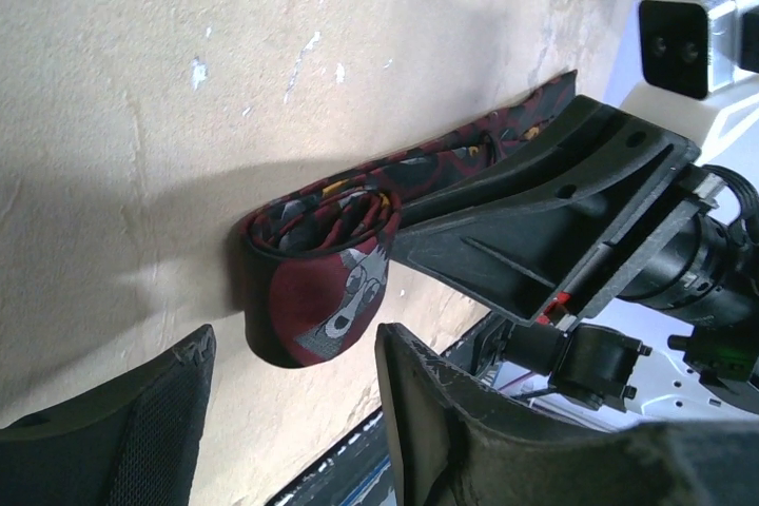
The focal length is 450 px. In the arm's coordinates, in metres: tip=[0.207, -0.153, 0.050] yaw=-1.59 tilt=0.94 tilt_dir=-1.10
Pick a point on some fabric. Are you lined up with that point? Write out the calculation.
Fabric: pixel (316, 236)
Where the gripper would land if it went straight down: (276, 319)
Offset right in the image ≈ 0.034 m
Offset up in the image ≈ 0.018 m
Image right, in the arm's axes = (cos(yaw), sin(yaw)) = (cos(-1.59), sin(-1.59)) = (-0.019, -1.000)
Image up, in the arm's axes = (-sin(yaw), cos(yaw)) = (1.000, -0.019)
Move = offset right × image right + offset up × image up = 0.034 × (-0.019, -1.000) + 0.018 × (1.000, -0.019) = (0.017, -0.034) m
Goal = tip + move = (0.207, -0.153) + (0.017, -0.034) = (0.224, -0.187) m
Length of the move = √(0.017² + (-0.034)²) = 0.038 m
Lined up (within 0.02 m)? 0.038 ≥ 0.02, so no
